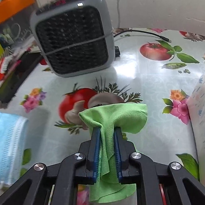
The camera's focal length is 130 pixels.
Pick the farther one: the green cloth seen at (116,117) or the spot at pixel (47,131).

The spot at pixel (47,131).

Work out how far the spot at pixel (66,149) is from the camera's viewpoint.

14.8 centimeters.

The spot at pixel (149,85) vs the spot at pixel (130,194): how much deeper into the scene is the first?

8.2 centimeters.

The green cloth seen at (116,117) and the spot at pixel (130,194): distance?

8.1 centimeters.

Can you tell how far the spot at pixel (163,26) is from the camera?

38.4 centimeters.

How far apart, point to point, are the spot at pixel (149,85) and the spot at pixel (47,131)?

16.5 centimeters.

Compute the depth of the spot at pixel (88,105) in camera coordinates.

18.0 centimeters.

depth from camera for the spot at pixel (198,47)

22.6 centimeters.

